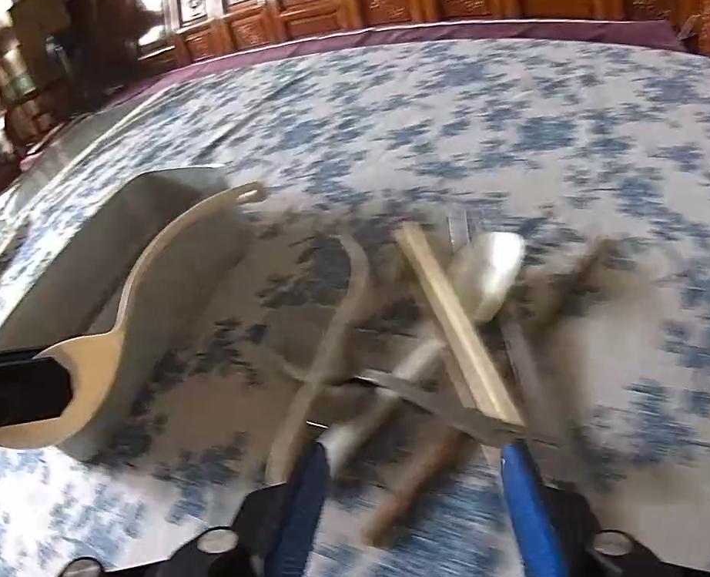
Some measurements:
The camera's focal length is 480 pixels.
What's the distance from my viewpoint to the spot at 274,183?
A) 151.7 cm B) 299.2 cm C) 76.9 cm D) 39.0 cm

D)

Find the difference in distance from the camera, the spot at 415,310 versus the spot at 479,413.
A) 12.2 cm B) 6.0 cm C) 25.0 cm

B)

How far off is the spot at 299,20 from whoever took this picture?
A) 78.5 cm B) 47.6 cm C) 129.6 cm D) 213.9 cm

C)

